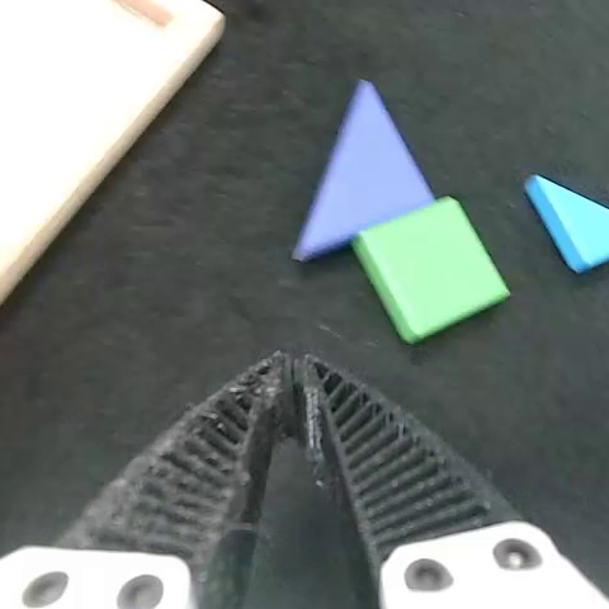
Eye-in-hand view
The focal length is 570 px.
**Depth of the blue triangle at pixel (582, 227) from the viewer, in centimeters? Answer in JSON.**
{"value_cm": 19}

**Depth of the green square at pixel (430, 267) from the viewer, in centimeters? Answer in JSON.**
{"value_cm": 17}

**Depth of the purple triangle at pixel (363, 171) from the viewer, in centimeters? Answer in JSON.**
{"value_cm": 18}

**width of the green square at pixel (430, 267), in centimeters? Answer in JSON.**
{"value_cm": 4}

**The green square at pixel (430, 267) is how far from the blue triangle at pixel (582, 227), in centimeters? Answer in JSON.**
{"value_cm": 6}

